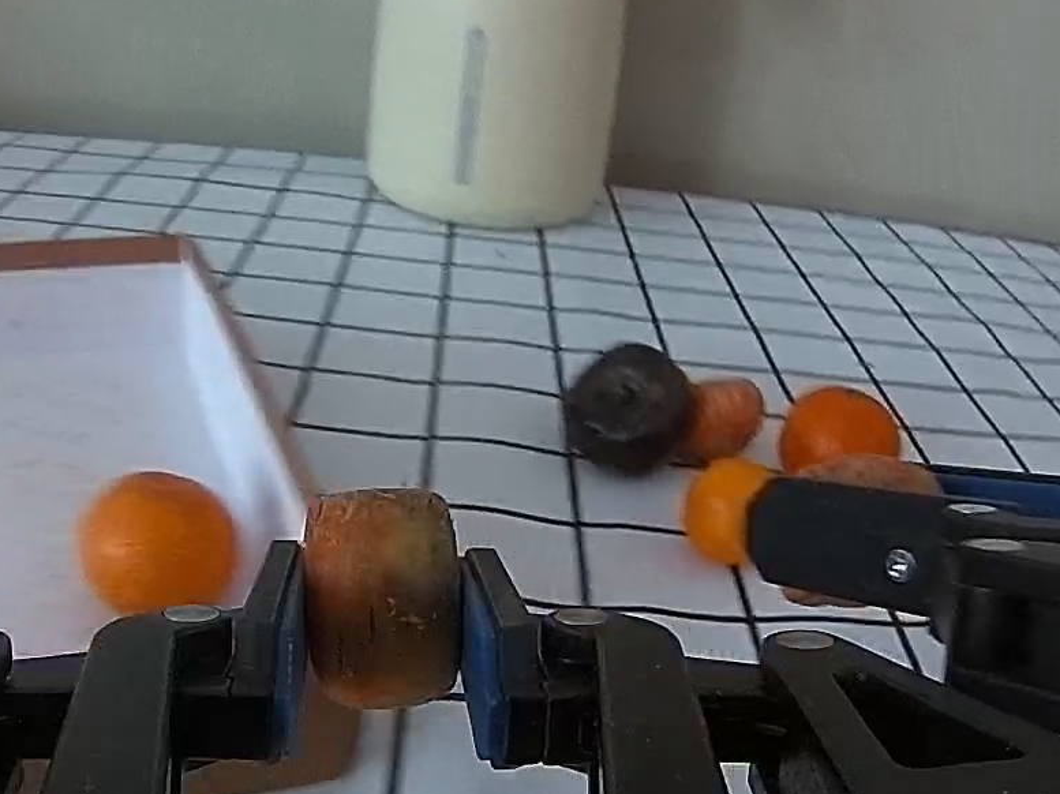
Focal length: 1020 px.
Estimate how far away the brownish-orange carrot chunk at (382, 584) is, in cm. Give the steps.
Physical size ≈ 3.1 cm
Endpoints: (377, 490), (390, 708)
Size in pixels = √((390 − 377)² + (708 − 490)²) = 218 px
Depth = focal length × physical size ÷ size in pixels = 1020 × 3.1 ÷ 218 = 14.5 cm
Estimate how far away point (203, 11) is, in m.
0.637
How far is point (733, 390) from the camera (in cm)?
33.3
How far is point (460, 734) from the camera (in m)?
0.222
